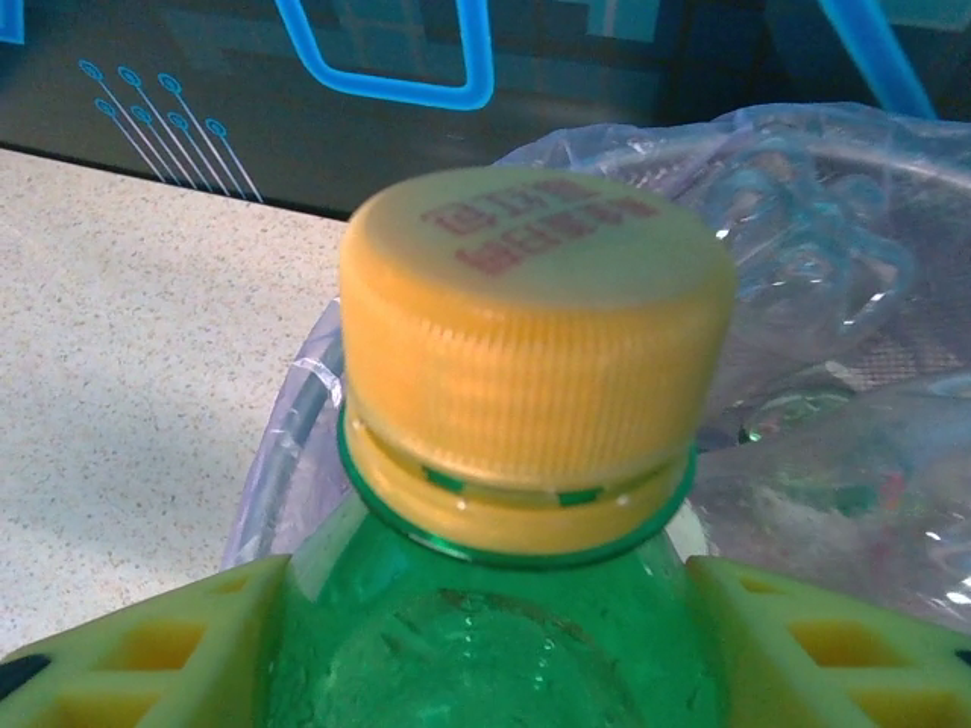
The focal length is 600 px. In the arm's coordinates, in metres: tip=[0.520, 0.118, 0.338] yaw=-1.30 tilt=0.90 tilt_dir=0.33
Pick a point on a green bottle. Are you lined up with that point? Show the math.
Green bottle: pixel (501, 652)
Going straight down, the gripper lands at: (496, 590)
Offset right in the picture ≈ 0.002 m
Offset up in the picture ≈ -0.009 m
Picture right, in the arm's axes = (cos(yaw), sin(yaw)) = (cos(-1.30), sin(-1.30)) = (0.267, -0.964)
Picture up, in the arm's axes = (-sin(yaw), cos(yaw)) = (0.964, 0.267)
Move = offset right × picture right + offset up × picture up = 0.002 × (0.267, -0.964) + (-0.009) × (0.964, 0.267) = (-0.008, -0.004) m
New position = tip + move = (0.520, 0.118) + (-0.008, -0.004) = (0.512, 0.114) m
Length of the move = √((-0.008)² + (-0.004)²) = 0.009 m
Lined up (within 0.02 m)? 0.009 < 0.02, so yes
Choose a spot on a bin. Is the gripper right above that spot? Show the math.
Bin: pixel (850, 160)
Going straight down, the gripper lands at: (496, 590)
Offset right in the picture ≈ 0.100 m
Offset up in the picture ≈ 0.117 m
Picture right, in the arm's axes = (cos(yaw), sin(yaw)) = (cos(-1.30), sin(-1.30)) = (0.267, -0.964)
Picture up, in the arm's axes = (-sin(yaw), cos(yaw)) = (0.964, 0.267)
Move = offset right × picture right + offset up × picture up = 0.100 × (0.267, -0.964) + 0.117 × (0.964, 0.267) = (0.139, -0.065) m
New position = tip + move = (0.520, 0.118) + (0.139, -0.065) = (0.659, 0.053) m
Length of the move = √(0.139² + (-0.065)²) = 0.153 m
Lined up (within 0.02 m)? 0.153 ≥ 0.02, so no
